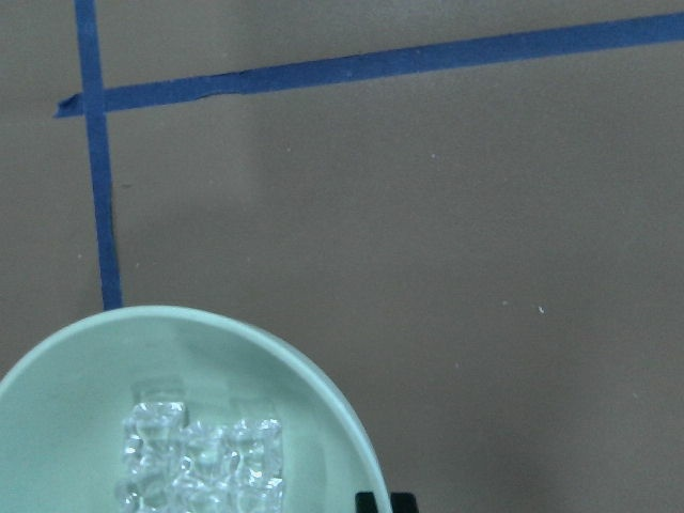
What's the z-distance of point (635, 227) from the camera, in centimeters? 18.7 cm.
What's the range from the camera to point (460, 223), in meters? 0.196 m.
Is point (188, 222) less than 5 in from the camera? Nope.
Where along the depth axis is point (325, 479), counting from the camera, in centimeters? 18.9 cm.
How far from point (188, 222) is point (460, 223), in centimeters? 11.4 cm.
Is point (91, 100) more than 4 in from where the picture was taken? Yep.
